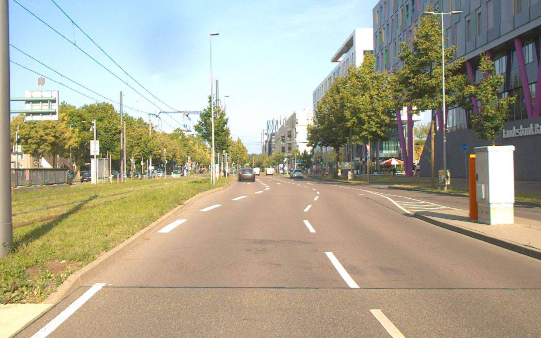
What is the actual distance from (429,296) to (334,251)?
348 centimetres

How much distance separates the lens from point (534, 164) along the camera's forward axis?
46.9 meters

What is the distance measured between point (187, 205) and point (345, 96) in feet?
128

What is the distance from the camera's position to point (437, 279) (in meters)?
7.83

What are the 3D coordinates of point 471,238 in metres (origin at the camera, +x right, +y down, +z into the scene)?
(4.26, 1.40, 12.34)

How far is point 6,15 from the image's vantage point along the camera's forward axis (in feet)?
28.1

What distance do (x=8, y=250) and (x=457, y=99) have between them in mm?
34957

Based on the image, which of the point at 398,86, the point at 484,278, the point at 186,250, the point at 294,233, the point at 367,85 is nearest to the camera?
the point at 484,278

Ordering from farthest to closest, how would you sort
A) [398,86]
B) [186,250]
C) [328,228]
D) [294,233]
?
[398,86] > [328,228] > [294,233] > [186,250]

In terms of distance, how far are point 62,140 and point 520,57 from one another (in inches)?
2295

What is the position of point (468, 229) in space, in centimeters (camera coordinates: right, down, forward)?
(448, 130, 1317)

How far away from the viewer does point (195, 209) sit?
19.4m

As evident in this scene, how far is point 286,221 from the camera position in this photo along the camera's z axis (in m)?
15.5

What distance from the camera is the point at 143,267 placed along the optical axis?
27.5 ft

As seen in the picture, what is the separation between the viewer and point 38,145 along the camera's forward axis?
78.5 metres

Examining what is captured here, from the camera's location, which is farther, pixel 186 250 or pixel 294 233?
pixel 294 233

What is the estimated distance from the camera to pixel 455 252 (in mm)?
10297

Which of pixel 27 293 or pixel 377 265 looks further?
pixel 377 265

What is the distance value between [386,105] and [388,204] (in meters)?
36.3

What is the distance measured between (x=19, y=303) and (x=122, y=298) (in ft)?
3.56

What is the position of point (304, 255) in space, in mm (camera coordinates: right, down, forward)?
(563, 1387, 9741)

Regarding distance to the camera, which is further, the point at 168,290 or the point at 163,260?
the point at 163,260

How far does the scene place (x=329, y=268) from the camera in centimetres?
859
